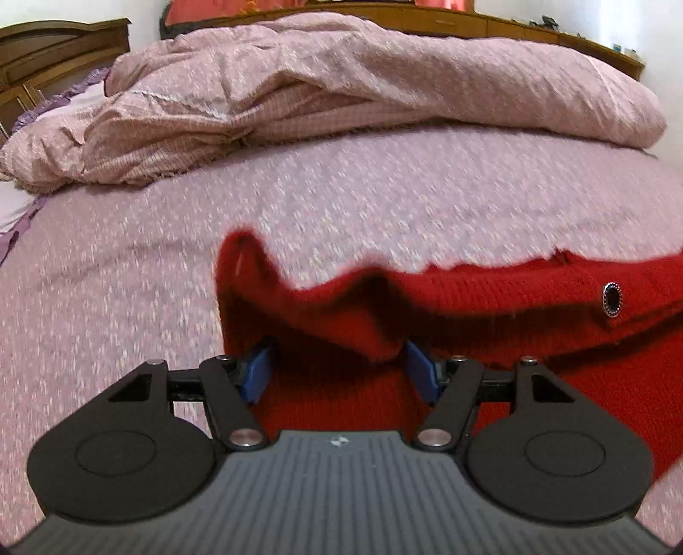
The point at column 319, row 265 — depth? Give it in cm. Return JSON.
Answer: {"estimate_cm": 27.6}
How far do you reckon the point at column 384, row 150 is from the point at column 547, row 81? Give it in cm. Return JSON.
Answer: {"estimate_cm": 36.8}
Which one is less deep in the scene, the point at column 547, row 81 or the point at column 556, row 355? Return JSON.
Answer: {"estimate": "point at column 556, row 355"}
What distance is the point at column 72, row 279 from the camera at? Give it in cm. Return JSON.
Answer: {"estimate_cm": 27.9}
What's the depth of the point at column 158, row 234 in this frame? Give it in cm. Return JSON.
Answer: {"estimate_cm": 32.4}
